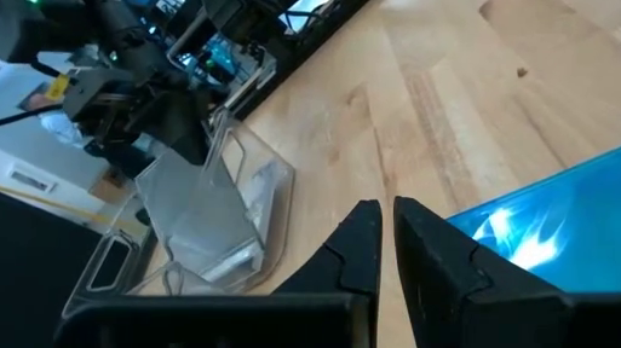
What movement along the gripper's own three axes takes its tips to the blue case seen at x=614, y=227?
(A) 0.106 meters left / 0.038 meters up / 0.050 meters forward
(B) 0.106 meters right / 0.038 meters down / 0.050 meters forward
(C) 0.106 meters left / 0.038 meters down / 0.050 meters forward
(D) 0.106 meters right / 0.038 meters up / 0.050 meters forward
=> B
